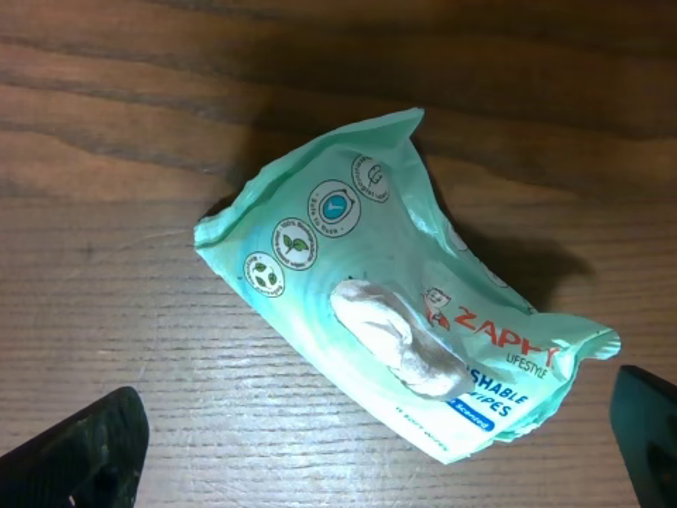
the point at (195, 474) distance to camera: 17.0 centimeters
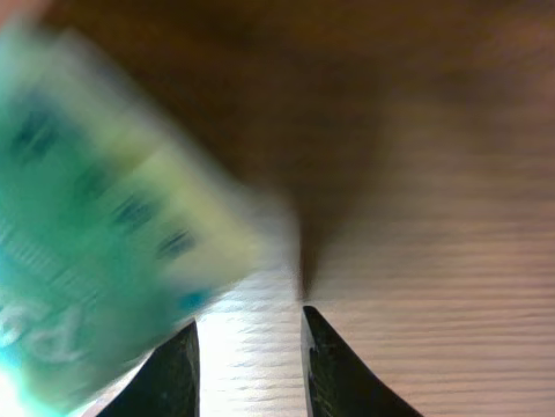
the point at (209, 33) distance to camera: 7.3 centimeters
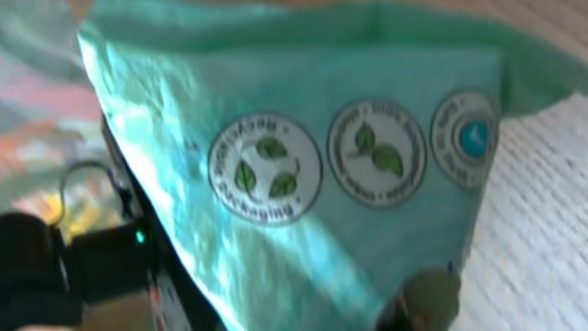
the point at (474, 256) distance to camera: 16.3 centimeters
